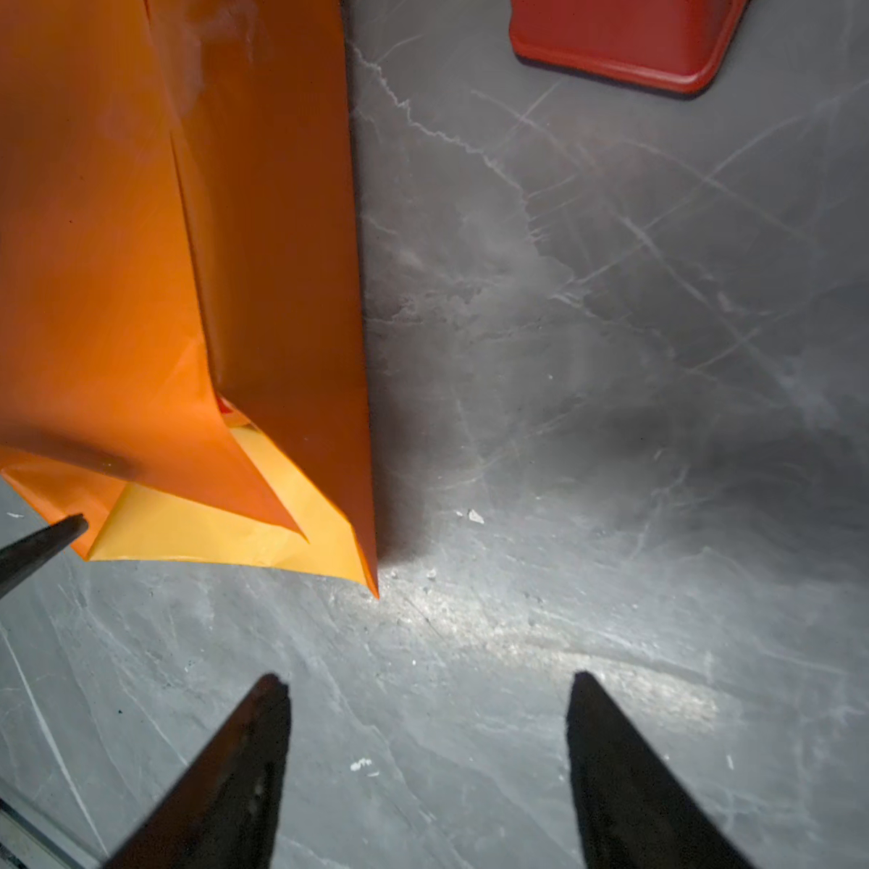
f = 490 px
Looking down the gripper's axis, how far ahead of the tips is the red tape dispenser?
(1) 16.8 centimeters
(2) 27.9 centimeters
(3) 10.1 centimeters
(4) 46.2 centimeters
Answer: 3
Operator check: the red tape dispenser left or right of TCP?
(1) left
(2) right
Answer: 2
